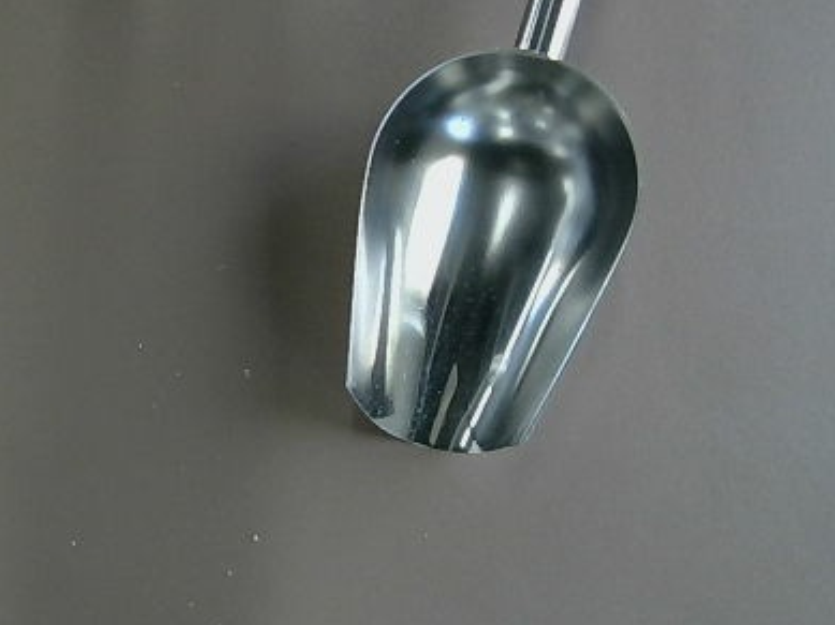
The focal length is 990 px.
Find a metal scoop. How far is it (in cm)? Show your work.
Pixel: (499, 187)
Opposite edges: (391, 107), (629, 141)
Size in pixels = sqrt((629 - 391)**2 + (141 - 107)**2) = 240 px
Physical size ~ 8.5 cm
Depth = focal length * physical size / size in pixels = 990 * 8.5 / 240 = 35.1 cm
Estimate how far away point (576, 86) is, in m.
0.351
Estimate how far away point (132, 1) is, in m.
0.405
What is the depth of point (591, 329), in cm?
38.4
